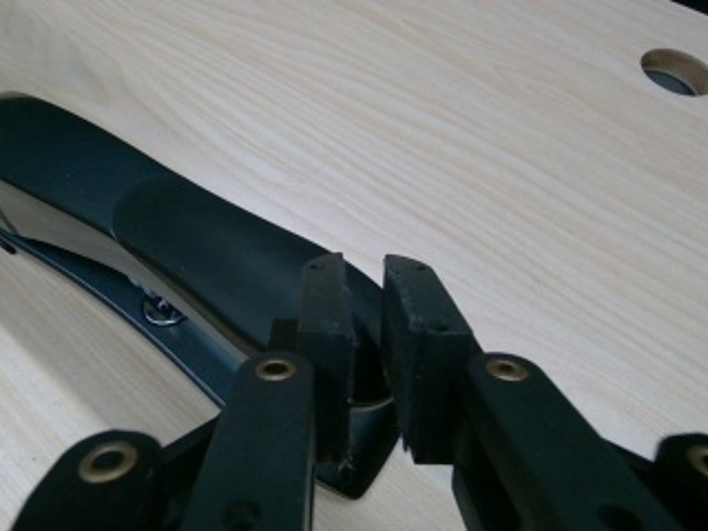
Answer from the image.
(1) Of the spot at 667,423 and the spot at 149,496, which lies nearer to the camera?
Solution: the spot at 149,496
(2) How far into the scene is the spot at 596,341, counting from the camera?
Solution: 22.7 centimetres
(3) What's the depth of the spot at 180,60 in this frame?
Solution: 29.5 centimetres
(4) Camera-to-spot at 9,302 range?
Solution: 20.4 centimetres
